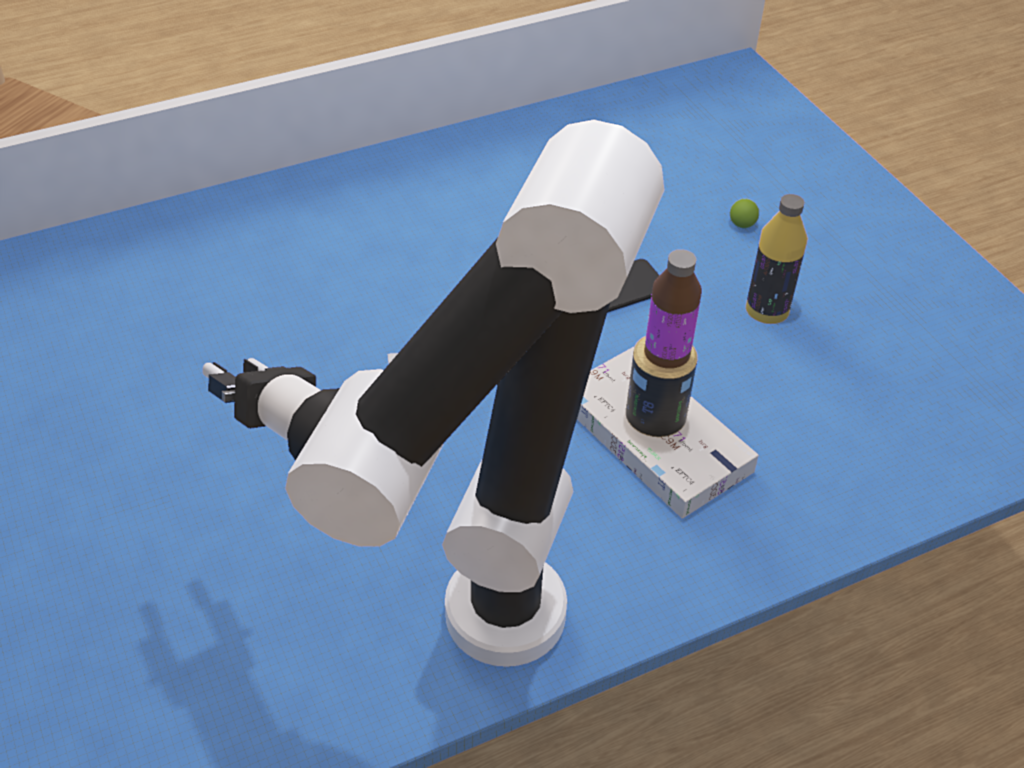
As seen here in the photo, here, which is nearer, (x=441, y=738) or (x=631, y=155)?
(x=631, y=155)

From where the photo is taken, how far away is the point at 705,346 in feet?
5.433

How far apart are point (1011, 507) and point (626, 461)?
1.502 feet

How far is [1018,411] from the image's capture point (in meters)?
1.589

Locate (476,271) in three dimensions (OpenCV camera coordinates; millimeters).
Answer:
(-27, -85, 950)

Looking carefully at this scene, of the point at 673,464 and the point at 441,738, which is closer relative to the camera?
the point at 441,738

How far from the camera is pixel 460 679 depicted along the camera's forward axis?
130.8 centimetres

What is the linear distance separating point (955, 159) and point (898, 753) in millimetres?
1622

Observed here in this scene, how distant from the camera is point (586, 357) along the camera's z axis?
1.018 meters

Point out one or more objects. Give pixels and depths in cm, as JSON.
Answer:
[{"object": "can", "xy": [658, 394], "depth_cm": 144.3}, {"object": "ball", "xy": [744, 213], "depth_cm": 179.4}]

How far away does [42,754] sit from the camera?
1.240 metres

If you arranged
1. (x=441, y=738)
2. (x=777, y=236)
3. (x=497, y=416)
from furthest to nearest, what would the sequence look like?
(x=777, y=236)
(x=441, y=738)
(x=497, y=416)

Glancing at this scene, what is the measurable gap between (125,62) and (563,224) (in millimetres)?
2679

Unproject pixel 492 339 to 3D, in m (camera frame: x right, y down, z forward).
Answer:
(-0.015, -0.033, 0.945)

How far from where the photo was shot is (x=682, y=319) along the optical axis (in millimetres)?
1371

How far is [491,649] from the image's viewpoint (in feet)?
4.256

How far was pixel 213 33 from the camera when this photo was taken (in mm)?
3354

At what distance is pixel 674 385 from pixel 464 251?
0.466 metres
